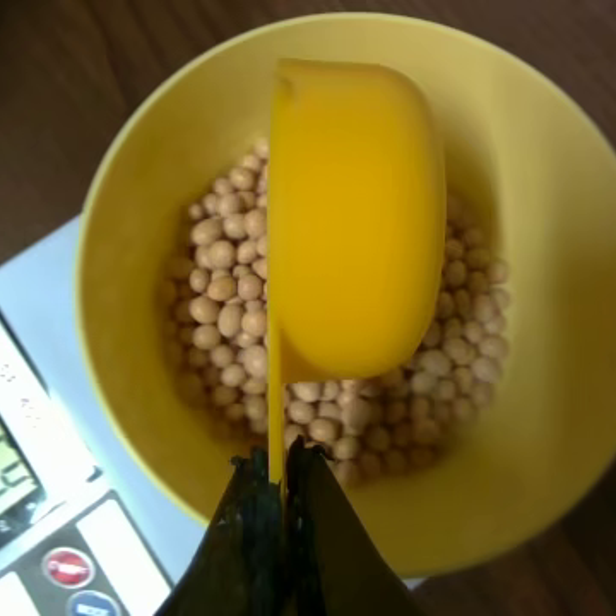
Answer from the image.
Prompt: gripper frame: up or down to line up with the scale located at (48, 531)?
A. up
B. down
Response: B. down

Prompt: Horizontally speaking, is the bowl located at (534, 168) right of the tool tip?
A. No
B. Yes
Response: B. Yes

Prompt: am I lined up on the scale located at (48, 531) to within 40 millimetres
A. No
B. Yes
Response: A. No

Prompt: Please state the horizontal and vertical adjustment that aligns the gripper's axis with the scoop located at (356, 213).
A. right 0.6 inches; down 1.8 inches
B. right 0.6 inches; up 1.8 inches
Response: B. right 0.6 inches; up 1.8 inches

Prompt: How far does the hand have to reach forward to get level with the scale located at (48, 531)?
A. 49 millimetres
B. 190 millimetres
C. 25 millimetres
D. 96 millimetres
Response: A. 49 millimetres

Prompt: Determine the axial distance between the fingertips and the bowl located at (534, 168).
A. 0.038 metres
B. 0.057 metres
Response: B. 0.057 metres

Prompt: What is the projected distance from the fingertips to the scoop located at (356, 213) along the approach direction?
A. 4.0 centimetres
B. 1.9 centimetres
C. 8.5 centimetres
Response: B. 1.9 centimetres

